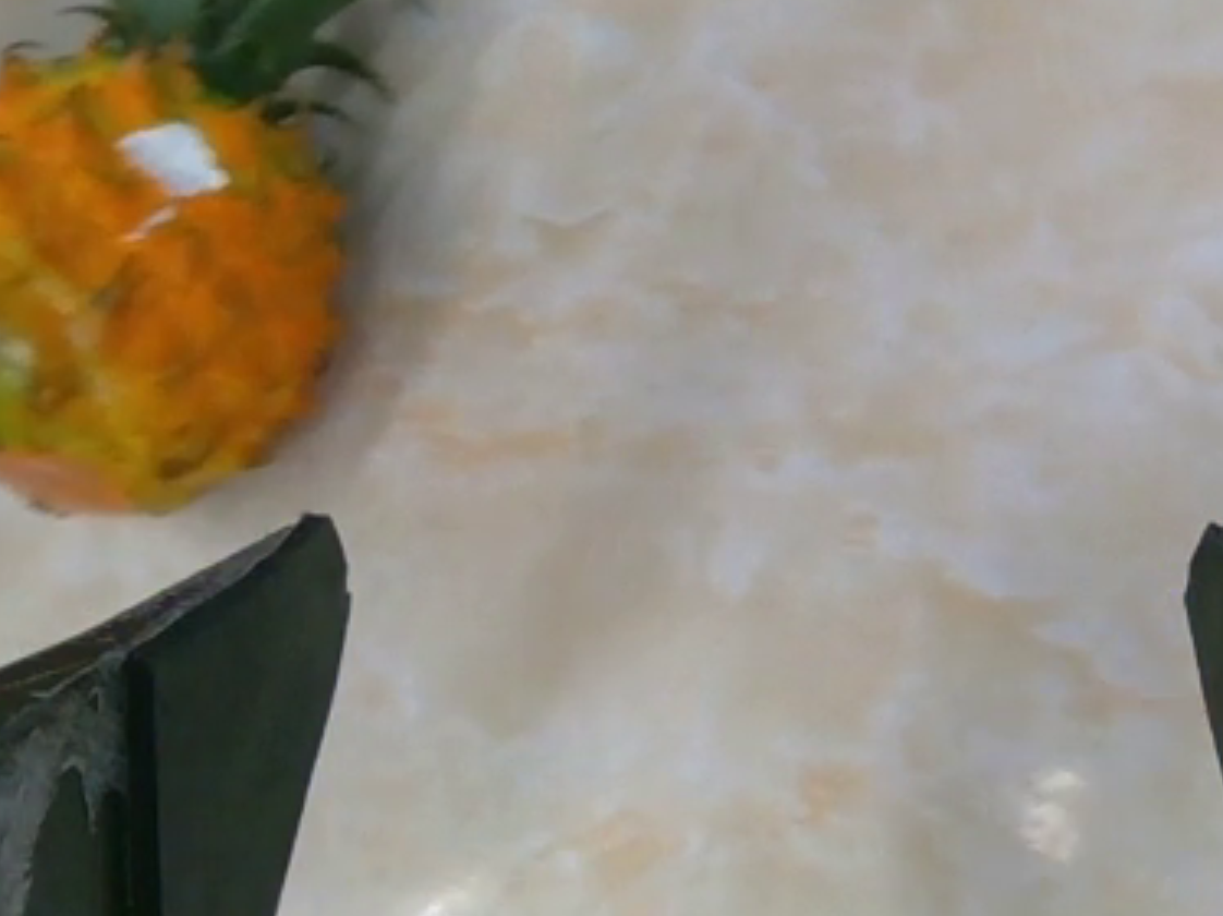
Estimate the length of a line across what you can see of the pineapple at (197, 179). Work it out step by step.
Real size ≈ 8.6 cm
Endpoints: (19, 52), (338, 280)
Apparent size = √((338 − 19)² + (280 − 52)²) = 392 px
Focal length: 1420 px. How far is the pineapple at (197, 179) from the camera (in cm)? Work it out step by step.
Distance = focal length × real size / apparent size = 1420 × 8.6 / 392 = 31.2 cm
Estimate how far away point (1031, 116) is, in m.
0.340
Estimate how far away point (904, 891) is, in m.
0.292
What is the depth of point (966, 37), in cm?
35.2
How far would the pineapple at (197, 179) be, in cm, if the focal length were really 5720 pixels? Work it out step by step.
Distance = focal length × real size / apparent size = 5720 × 8.6 / 392 = 125.5 cm
